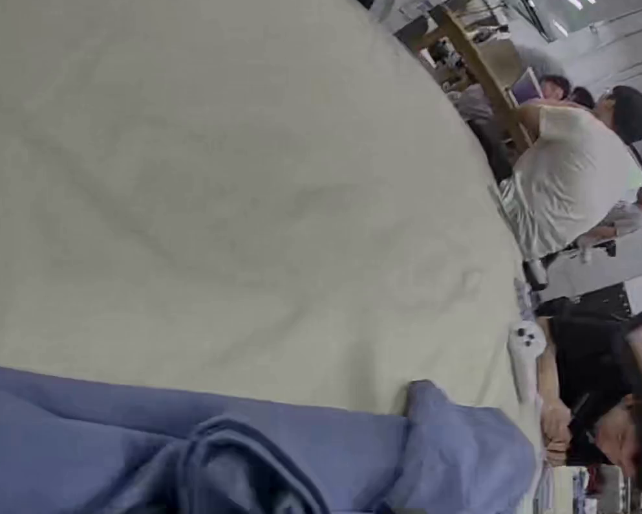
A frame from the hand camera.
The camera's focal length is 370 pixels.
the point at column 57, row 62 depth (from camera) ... 5.7 inches.
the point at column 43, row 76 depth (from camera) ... 5.4 inches.
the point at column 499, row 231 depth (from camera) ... 31.5 inches.
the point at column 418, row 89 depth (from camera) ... 28.8 inches.
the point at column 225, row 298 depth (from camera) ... 6.7 inches.
